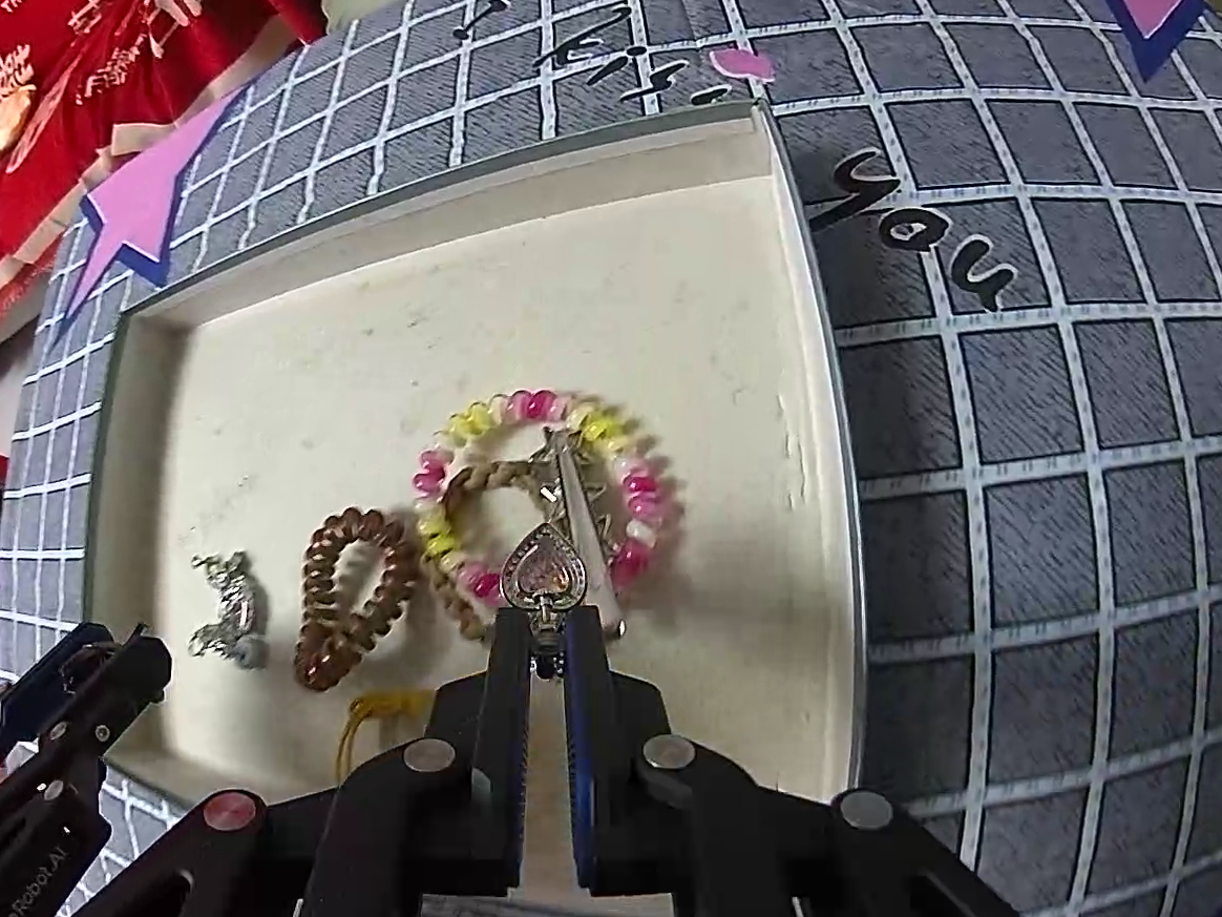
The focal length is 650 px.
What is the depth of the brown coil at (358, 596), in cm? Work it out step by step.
Physical size ≈ 5.0 cm
Edge pixels: (352, 669), (367, 510)
Size in pixels = √((367 − 352)² + (669 − 510)²) = 160 px
Depth = focal length × physical size ÷ size in pixels = 650 × 5.0 ÷ 160 = 20.3 cm
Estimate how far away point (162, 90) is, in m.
0.69
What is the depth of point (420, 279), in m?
0.23
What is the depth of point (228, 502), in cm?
24.5
